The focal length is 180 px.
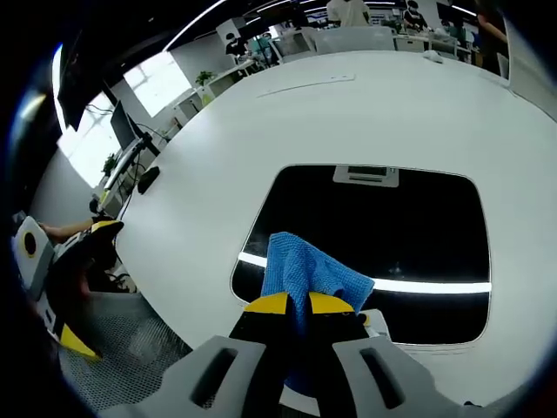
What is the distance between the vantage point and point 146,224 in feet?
1.005

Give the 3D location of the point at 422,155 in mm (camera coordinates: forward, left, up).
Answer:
(167, -159, 67)

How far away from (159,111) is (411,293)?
17.911ft

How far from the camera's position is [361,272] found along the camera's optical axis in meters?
0.126

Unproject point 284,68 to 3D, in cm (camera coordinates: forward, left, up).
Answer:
(72.5, 2.2, 73.4)

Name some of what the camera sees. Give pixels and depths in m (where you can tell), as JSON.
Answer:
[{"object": "soft blue microfibre cleaning cloth", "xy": [306, 272], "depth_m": 0.111}, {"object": "dark rectangular mirror", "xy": [409, 235]}, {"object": "round white table", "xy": [365, 113], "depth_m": 0.249}]

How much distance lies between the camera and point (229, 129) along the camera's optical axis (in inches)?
15.64

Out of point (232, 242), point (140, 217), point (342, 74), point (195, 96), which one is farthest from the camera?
point (195, 96)

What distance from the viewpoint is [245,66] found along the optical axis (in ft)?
9.285

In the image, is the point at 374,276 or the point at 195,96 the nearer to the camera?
the point at 374,276

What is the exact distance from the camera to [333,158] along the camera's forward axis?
21.1 cm

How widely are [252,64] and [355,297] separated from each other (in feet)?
14.293

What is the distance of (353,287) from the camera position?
105 millimetres

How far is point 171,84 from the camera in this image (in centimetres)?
329.4

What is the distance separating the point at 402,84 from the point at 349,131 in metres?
0.271

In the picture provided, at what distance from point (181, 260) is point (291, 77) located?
0.653 meters

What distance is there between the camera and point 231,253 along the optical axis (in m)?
0.184
